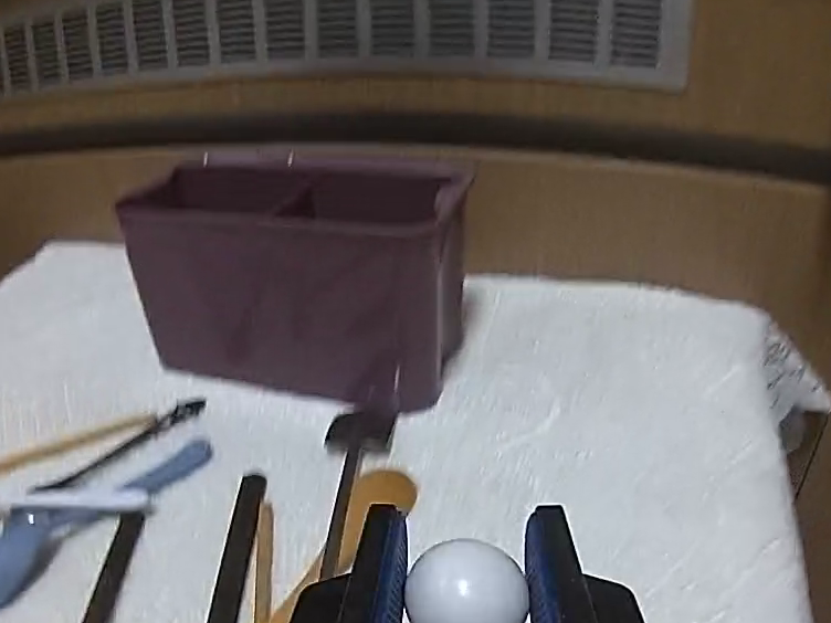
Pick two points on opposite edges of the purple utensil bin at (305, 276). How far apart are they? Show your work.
Physical size ≈ 13.4 cm
Opposite edges: (281, 389), (297, 157)
Size in pixels = √((297 - 281)² + (389 - 157)²) = 233 px
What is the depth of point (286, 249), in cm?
31.6
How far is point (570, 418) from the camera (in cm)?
34.9
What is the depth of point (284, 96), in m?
0.436
